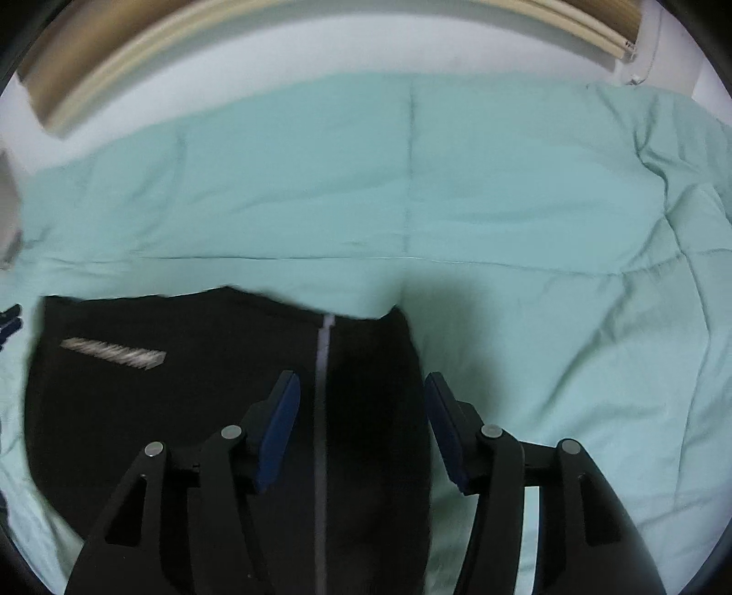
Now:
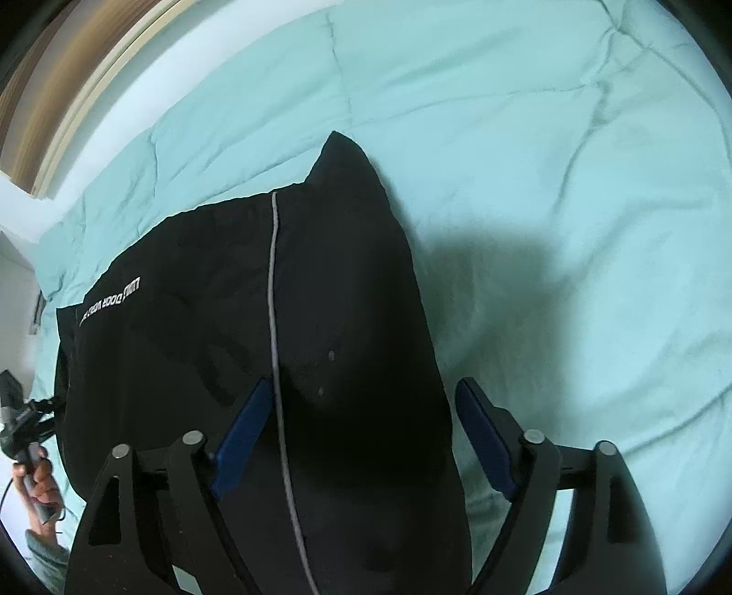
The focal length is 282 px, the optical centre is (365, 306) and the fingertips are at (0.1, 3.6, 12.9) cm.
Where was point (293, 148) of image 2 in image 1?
[338, 250]
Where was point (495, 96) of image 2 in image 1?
[542, 272]
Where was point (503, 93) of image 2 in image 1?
[549, 269]
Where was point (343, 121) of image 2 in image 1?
[397, 236]
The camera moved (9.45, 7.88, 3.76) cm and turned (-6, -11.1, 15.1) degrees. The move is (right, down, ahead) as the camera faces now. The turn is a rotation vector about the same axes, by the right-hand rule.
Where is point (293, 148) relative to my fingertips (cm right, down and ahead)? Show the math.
Same point in image 1: (338, 250)
Lens distortion: too large to triangulate
Estimated depth ≈ 27.3 cm
Right of the camera ≈ -8.1 cm
Down from the camera ≈ -17.6 cm
Offset = (right, down, depth) - fingertips = (-8.1, -17.6, 27.3) - (0.1, 3.6, 12.9) = (-8.2, -21.2, 14.4) cm
Is that point where the fingertips would close? no
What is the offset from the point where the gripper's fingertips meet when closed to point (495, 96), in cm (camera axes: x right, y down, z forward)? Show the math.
Same point in image 1: (542, 272)
Lens distortion: too large to triangulate
Estimated depth ≈ 18.1 cm
Right of the camera ≈ 11.7 cm
Down from the camera ≈ -18.9 cm
Offset = (right, down, depth) - fingertips = (11.7, -18.9, 18.1) - (0.1, 3.6, 12.9) = (11.6, -22.5, 5.2) cm
Is that point where the fingertips would close? no
